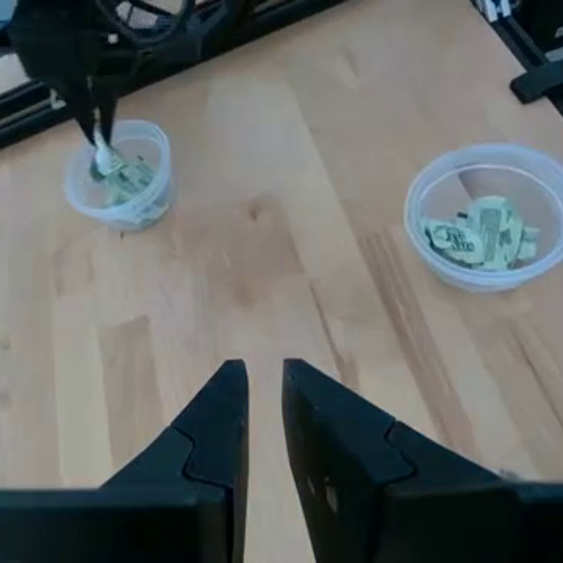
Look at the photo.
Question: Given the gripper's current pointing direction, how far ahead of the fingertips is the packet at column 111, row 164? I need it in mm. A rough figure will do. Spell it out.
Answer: three hundred seventy-four millimetres

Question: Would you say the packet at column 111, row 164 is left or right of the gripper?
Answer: left

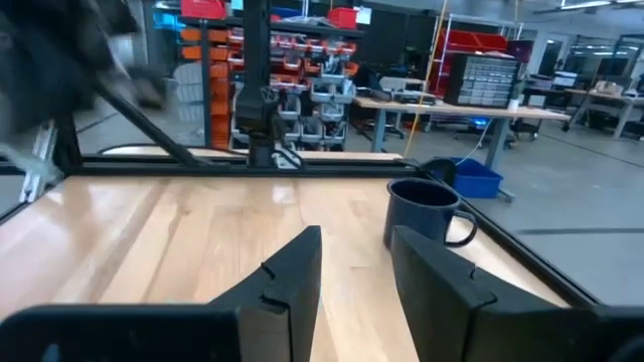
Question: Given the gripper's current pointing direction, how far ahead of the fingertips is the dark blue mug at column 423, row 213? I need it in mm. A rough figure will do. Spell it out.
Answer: two hundred eighty-five millimetres

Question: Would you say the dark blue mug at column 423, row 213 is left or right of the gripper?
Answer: right

